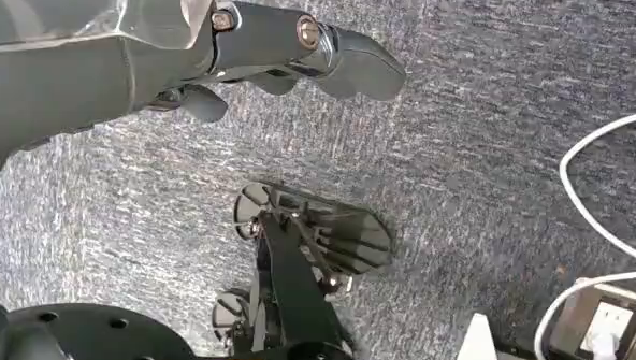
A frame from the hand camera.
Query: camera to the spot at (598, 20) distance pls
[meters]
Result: 0.54m
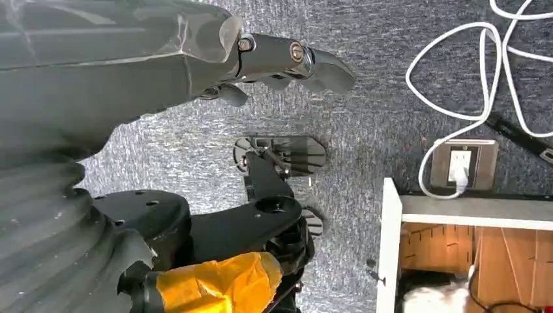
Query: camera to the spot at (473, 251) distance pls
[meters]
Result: 0.59m
